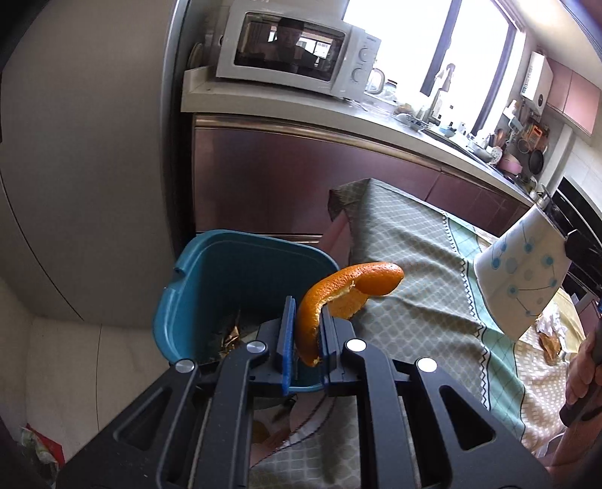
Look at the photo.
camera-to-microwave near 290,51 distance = 46.8 cm.
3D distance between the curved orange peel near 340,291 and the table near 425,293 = 16.7 cm.
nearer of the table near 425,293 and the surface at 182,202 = The table near 425,293.
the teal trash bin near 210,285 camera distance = 30.6 cm.
